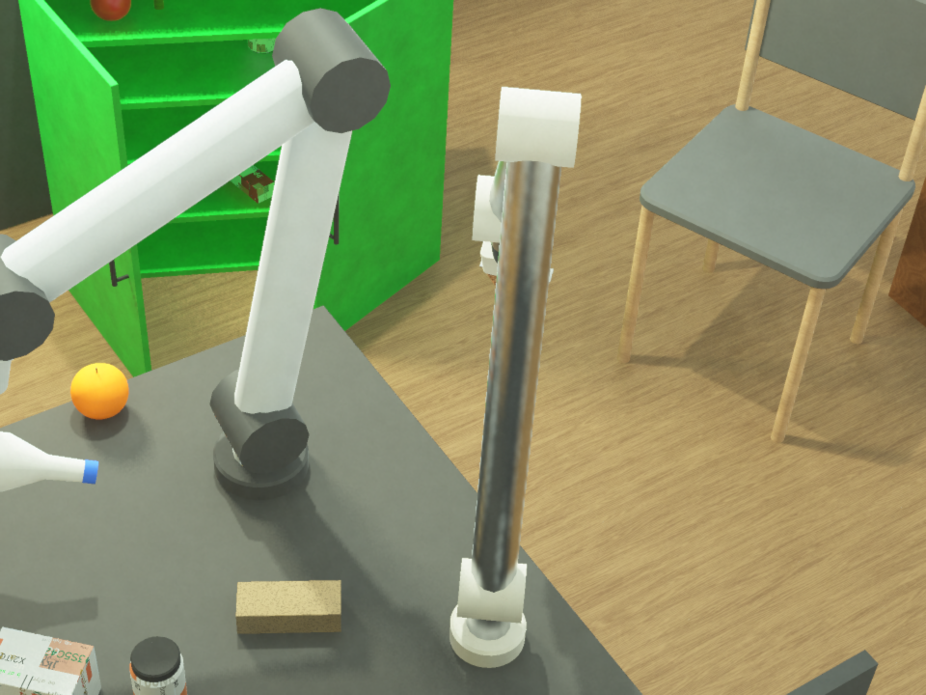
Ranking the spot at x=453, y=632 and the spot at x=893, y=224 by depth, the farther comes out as the spot at x=893, y=224.
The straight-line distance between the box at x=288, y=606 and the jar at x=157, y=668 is 0.22m.
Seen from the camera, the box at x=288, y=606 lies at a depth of 2.12m.
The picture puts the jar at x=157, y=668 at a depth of 1.96m.
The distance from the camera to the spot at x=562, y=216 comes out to 3.89m.
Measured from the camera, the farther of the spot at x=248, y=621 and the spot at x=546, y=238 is the spot at x=248, y=621.
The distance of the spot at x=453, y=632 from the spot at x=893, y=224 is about 1.68m.
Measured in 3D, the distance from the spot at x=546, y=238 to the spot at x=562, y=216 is 2.15m.
